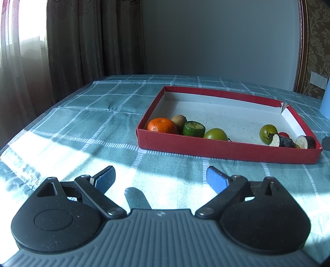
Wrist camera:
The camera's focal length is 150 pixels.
* **the spot at pixel [196, 159] distance to camera (cm):** 20
* **which farther the spot at pixel [195, 258] or the tray wall at pixel [227, 148]:** tray wall at pixel [227, 148]
* **farther from lens, the orange at pixel [162, 127] or the spot at pixel [43, 134]:** spot at pixel [43, 134]
* **the spot at pixel [194, 27] camera range (cm):** 93
* **depth reading for the spot at pixel [132, 90] (cm):** 43
* **dist the orange at pixel [162, 127] to the tray wall at pixel [227, 148] (cm):** 9
* **the spot at pixel [65, 98] depth (from camera) (cm):** 42
* **the spot at pixel [65, 98] / the spot at pixel [43, 134] distance (cm):** 22
